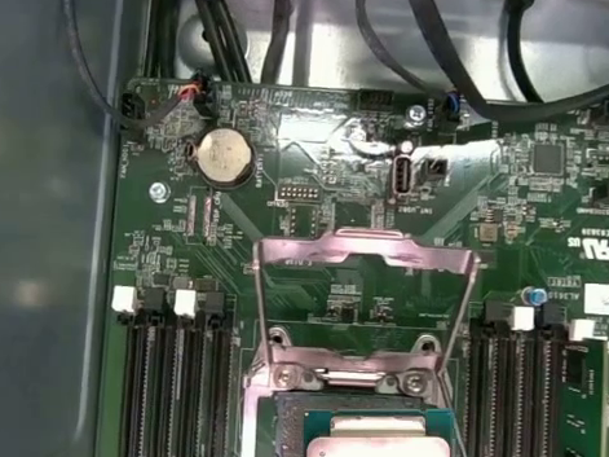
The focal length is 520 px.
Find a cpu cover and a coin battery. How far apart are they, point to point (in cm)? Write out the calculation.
Cpu cover: at (363, 254), depth ≈ 19.2 cm
Coin battery: at (224, 154), depth ≈ 18.7 cm
Difference in the image plane ≈ 6.2 cm
Depth difference = 19.2 - 18.7 = 0.5 cm
Straight-line distance = √(difference in the image plane² + depth difference²) = √(6.2² + 0.5²) = 6.2 cm
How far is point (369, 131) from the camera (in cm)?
19.6
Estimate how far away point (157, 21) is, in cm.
21.0
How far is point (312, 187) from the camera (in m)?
0.193
